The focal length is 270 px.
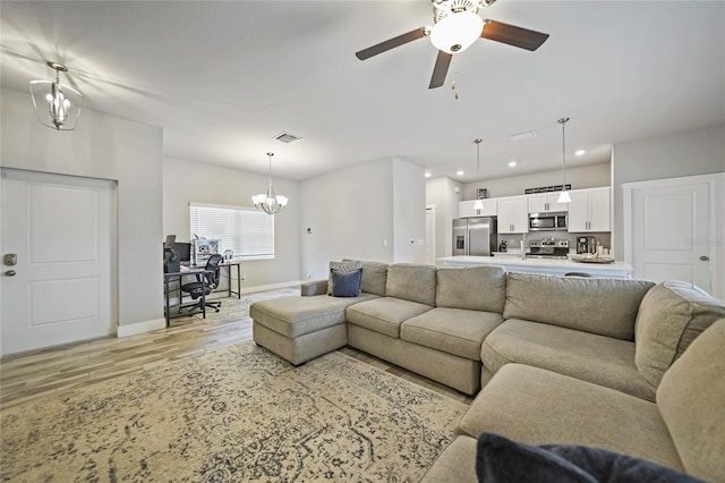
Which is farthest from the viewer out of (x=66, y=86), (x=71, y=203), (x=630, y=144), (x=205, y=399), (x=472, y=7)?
(x=630, y=144)

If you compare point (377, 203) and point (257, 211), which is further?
point (257, 211)

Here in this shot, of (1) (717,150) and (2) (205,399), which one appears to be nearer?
(2) (205,399)

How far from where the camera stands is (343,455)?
158 cm

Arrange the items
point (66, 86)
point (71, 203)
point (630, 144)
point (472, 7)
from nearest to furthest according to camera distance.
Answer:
point (472, 7) → point (66, 86) → point (71, 203) → point (630, 144)

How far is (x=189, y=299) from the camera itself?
524cm

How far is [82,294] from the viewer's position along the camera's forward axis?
3.33m

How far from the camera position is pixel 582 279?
7.51 ft

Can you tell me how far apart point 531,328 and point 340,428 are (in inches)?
63.7

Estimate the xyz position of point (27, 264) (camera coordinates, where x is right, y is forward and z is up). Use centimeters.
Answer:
(-372, 303, -26)

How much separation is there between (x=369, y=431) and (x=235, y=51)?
311 cm

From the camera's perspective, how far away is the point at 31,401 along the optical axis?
6.94 ft

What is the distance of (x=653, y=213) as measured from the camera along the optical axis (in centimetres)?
413

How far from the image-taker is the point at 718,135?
3.74 meters

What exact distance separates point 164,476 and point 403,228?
4.57 m

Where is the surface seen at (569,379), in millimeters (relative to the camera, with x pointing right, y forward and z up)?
(1088, 1433, -724)

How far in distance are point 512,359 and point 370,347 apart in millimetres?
1400

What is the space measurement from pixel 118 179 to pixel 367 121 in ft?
10.8

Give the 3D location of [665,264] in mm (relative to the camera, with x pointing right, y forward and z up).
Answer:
(4547, 4086, -348)

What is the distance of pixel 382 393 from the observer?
218 centimetres

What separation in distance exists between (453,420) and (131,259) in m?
4.13

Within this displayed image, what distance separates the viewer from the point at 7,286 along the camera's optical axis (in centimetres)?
292
